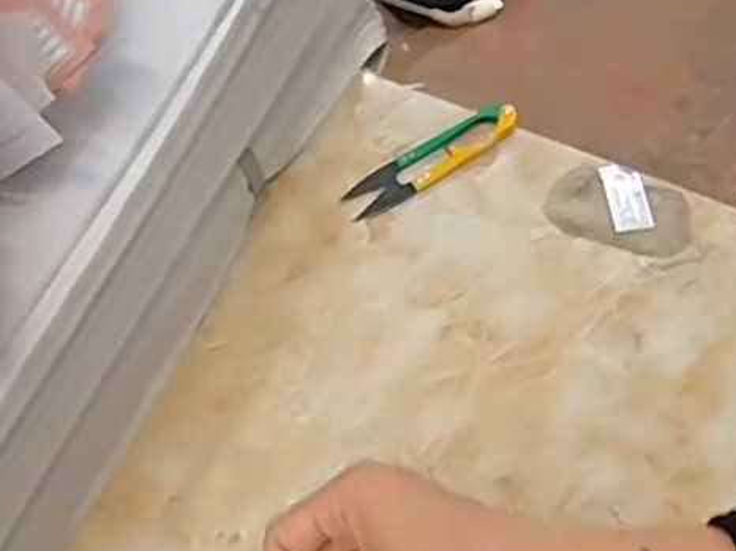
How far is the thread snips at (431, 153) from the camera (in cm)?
49.2
